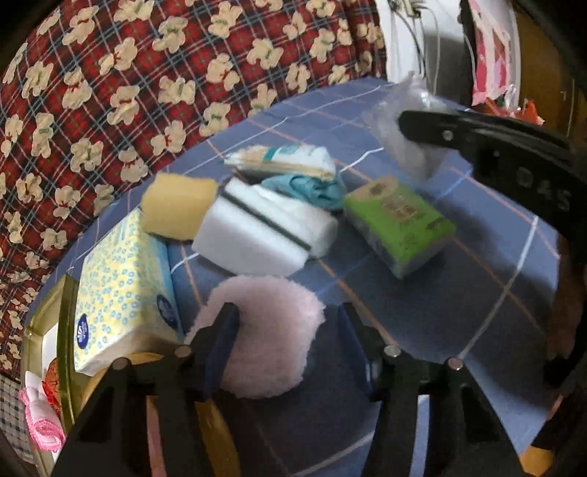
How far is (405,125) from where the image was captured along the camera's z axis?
0.099 metres

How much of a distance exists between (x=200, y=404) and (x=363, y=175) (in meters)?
0.216

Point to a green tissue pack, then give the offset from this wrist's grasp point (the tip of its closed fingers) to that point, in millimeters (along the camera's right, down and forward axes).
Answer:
(400, 220), offset (70, -53, -6)

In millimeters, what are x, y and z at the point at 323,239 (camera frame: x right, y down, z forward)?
(24, -7, 144)

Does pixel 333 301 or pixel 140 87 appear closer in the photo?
pixel 333 301

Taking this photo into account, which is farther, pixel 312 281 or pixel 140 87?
pixel 140 87

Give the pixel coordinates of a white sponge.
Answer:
(257, 235)

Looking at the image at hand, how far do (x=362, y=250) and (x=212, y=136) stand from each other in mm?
367

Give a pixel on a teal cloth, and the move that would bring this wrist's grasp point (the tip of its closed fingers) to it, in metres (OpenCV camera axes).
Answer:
(308, 187), offset (0.015, -0.079, 0.022)

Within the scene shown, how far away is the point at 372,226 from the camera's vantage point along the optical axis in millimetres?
130

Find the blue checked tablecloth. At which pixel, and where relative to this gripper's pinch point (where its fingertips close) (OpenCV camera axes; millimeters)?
(459, 294), offset (110, -7, -20)

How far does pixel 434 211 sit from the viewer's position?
12.2 centimetres

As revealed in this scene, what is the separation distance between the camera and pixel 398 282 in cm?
12.9

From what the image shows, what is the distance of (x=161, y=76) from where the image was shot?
0.815 ft

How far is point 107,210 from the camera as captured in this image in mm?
325

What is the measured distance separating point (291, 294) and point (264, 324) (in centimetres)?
2.1

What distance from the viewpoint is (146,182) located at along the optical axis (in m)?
0.336

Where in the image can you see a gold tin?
(66, 330)

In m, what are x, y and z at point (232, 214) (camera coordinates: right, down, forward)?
(-0.026, -0.018, 0.104)

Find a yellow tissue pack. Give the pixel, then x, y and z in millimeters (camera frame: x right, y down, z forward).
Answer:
(121, 290), at (-106, 25, 113)

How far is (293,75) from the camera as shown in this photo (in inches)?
14.43

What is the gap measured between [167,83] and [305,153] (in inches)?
12.60
